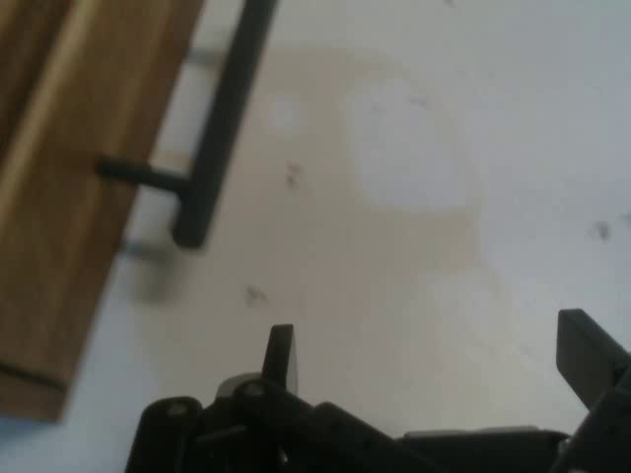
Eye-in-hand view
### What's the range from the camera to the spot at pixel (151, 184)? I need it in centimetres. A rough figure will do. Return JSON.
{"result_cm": 26}

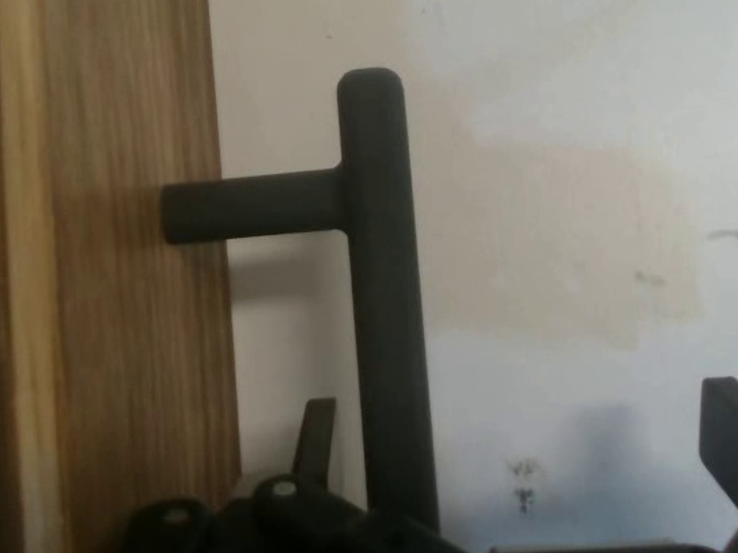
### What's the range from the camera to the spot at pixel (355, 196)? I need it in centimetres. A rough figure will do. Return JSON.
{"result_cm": 18}

